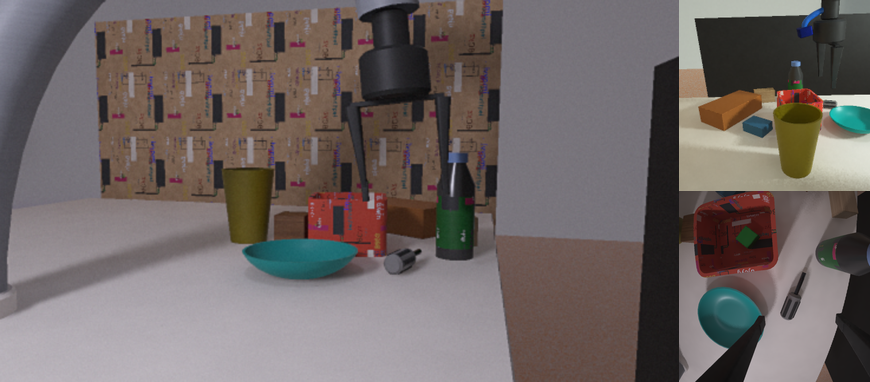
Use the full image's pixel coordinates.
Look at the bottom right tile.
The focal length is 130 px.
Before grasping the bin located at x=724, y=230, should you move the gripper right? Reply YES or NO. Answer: NO
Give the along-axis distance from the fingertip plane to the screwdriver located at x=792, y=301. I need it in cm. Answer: It's 6.3 centimetres.
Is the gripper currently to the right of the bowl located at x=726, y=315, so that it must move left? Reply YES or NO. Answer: YES
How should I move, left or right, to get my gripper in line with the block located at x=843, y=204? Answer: Right.
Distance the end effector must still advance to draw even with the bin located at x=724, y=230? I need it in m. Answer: 0.062 metres.
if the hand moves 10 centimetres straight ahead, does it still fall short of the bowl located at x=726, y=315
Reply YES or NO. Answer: NO
